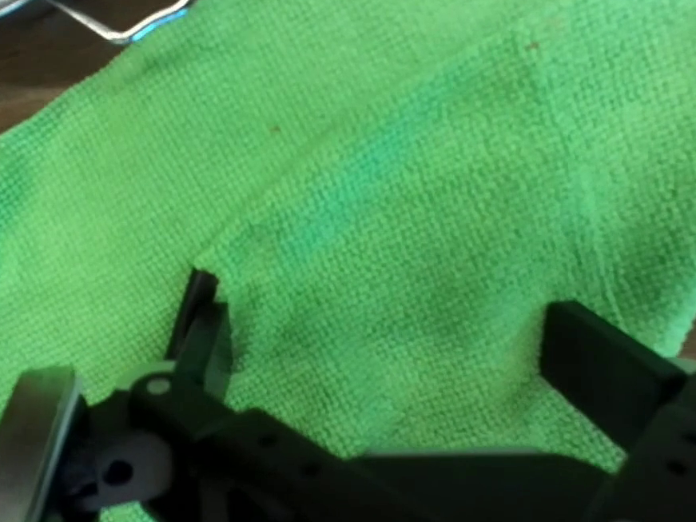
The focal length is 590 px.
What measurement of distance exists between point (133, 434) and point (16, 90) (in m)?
0.10

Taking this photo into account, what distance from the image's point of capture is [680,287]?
15.4 cm

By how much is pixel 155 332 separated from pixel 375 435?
0.07 m

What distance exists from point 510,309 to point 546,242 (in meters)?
0.02

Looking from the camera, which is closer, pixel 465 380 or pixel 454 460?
pixel 454 460

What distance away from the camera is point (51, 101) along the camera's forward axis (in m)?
0.15

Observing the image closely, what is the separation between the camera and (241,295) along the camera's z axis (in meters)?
0.15

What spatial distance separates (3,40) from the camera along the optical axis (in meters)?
0.14

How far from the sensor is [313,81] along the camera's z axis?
15.0 cm

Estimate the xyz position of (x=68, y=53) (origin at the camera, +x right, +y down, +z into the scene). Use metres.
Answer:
(-0.073, -0.054, 0.147)

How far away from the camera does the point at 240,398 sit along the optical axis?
154 mm

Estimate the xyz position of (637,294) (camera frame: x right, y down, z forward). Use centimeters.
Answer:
(7.2, 0.8, 15.6)

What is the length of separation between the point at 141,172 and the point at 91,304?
38 millimetres

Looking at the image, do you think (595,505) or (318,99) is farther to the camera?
(318,99)

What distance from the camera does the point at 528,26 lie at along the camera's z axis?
148 mm

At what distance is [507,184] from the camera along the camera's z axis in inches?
5.95

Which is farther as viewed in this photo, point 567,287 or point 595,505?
point 567,287

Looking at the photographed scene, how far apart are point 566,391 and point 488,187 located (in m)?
0.06

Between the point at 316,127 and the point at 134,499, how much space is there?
9.6 centimetres

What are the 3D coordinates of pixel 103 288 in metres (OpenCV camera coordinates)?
(-0.066, 0.007, 0.152)

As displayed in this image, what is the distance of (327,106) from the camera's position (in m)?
0.15
